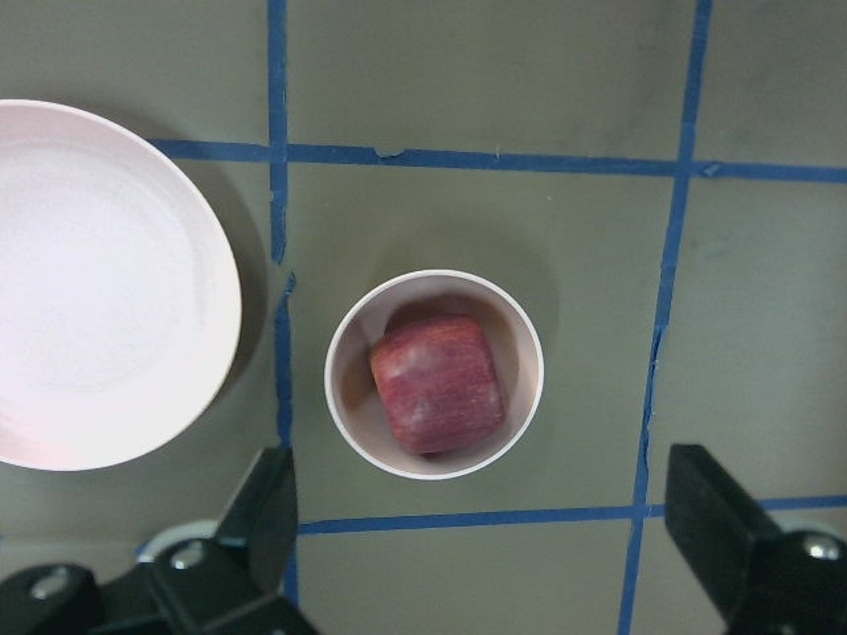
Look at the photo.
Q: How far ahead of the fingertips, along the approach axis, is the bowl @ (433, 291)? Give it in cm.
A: 20.9
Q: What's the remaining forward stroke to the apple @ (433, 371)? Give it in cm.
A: 15.6
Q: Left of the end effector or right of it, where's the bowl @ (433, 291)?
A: left
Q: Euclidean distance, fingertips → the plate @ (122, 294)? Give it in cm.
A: 26.9
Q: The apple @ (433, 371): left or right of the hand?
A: left
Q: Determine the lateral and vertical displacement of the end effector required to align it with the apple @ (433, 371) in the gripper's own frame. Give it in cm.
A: left 1.5, then down 2.3
